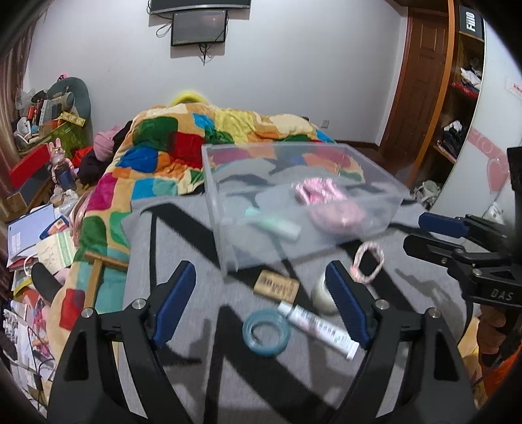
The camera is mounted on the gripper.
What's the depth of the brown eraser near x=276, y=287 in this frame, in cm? Around 18.0 cm.
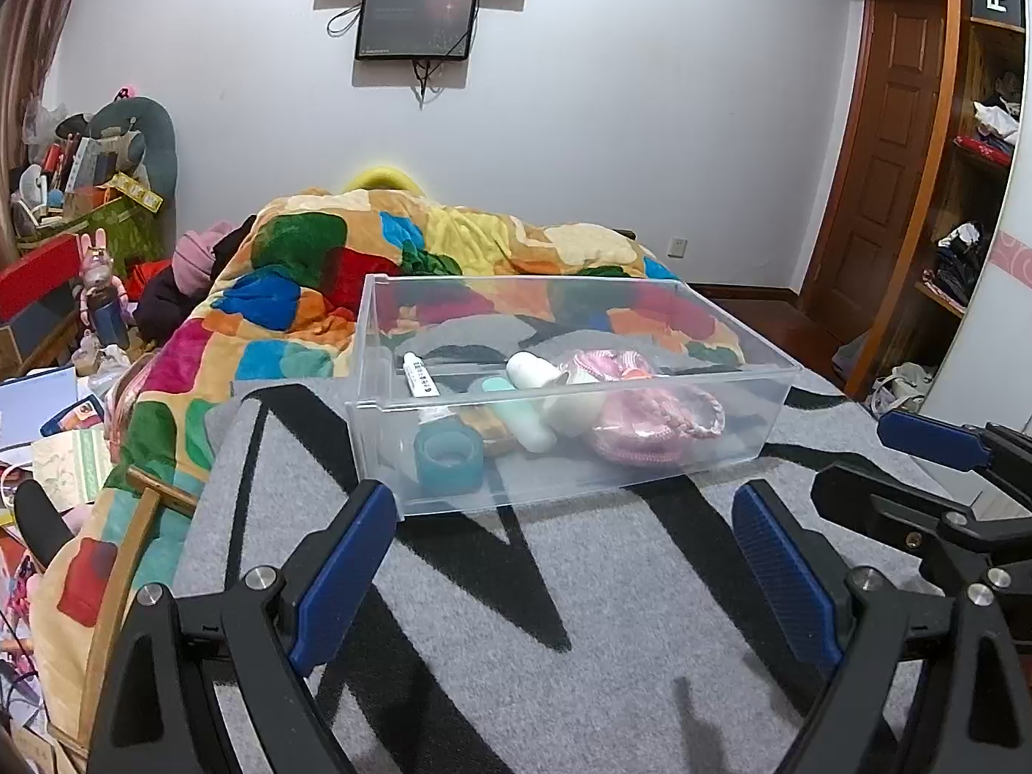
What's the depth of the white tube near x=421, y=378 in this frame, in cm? Around 29.7 cm.
